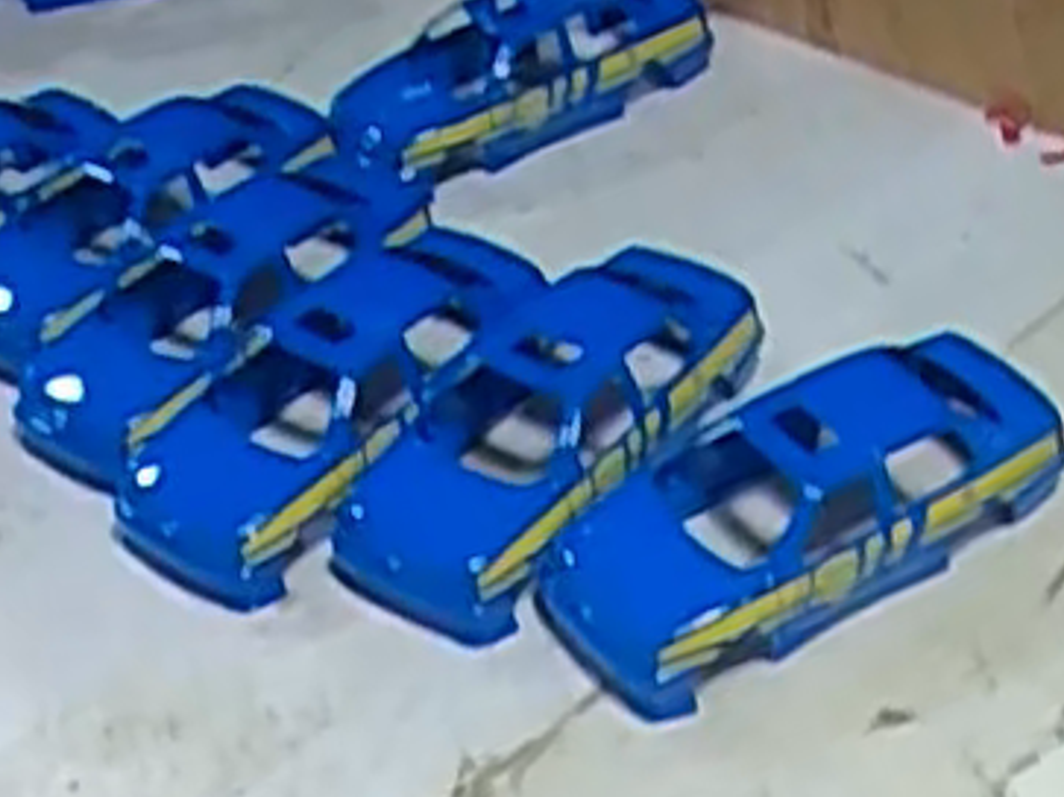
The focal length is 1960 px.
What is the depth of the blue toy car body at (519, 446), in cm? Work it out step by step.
Edges: (699, 263), (378, 605)
Physical size ≈ 11.6 cm
Size in pixels = √((699 - 378)² + (605 - 263)²) = 469 px
Distance = focal length · physical size / size in pixels = 1960 · 11.6 / 469 = 48.5 cm
